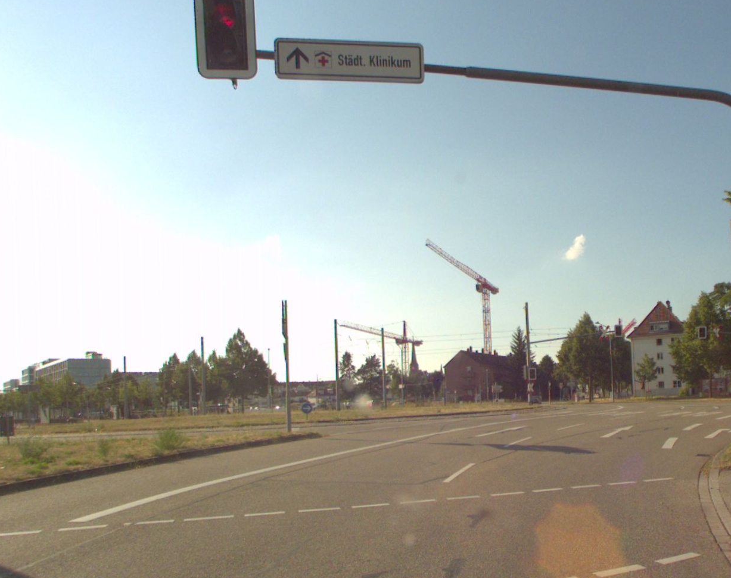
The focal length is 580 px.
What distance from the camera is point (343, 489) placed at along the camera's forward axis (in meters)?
9.21

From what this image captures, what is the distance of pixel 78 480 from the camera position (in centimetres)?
1205

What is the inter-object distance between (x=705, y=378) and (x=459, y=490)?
237 ft

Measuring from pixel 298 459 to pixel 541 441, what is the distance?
7246mm

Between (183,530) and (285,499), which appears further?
(285,499)

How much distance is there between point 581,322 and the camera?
76065 millimetres

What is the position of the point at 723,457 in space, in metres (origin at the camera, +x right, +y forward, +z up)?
(6.94, 9.93, -3.16)

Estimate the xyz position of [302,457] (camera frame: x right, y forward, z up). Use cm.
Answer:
(-154, 1466, -427)

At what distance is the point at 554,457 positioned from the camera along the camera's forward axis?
12.4m

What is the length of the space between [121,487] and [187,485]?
1.11m

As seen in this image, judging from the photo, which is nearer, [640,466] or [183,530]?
[183,530]

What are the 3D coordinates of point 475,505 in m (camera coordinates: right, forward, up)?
(1.50, 7.38, -2.89)

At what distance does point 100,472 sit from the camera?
12.9 meters

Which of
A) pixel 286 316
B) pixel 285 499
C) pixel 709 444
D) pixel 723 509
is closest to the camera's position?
pixel 723 509

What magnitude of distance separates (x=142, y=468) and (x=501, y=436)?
10.7m

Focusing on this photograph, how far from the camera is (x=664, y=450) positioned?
12694 millimetres

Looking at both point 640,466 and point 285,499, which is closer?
point 285,499

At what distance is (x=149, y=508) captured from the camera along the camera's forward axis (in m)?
8.38

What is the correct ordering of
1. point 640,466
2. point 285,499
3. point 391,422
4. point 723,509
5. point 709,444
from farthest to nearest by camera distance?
point 391,422 > point 709,444 > point 640,466 > point 285,499 > point 723,509

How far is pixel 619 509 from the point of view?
661cm

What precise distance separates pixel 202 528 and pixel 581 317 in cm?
7604

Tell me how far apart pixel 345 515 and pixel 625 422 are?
1956 cm

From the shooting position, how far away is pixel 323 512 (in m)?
7.38
